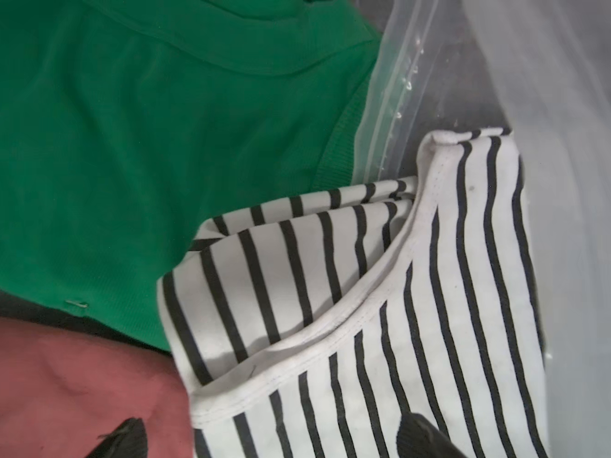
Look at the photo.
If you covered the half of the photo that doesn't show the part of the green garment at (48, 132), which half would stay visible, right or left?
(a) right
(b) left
b
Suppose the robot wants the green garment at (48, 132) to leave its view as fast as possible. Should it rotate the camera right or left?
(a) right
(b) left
a
